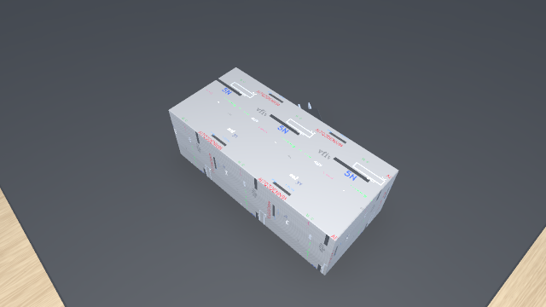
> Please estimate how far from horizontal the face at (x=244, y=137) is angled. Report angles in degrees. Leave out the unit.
0
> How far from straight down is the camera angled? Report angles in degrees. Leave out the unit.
39
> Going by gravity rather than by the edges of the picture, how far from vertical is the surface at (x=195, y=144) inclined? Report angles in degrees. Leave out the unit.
0
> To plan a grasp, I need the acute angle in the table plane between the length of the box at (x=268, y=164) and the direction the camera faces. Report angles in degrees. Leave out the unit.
48
